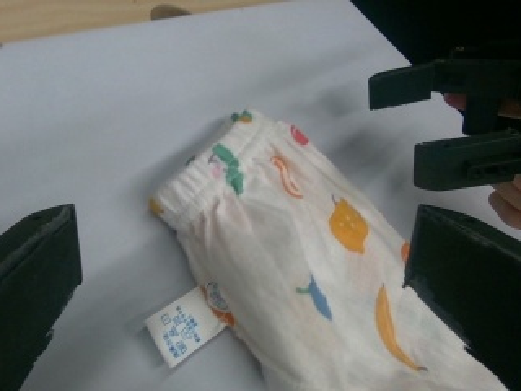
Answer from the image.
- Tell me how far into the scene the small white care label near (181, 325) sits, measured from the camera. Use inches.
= 6
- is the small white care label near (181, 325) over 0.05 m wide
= No
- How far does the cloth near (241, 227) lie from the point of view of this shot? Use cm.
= 15
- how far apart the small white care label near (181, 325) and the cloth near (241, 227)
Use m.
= 0.05
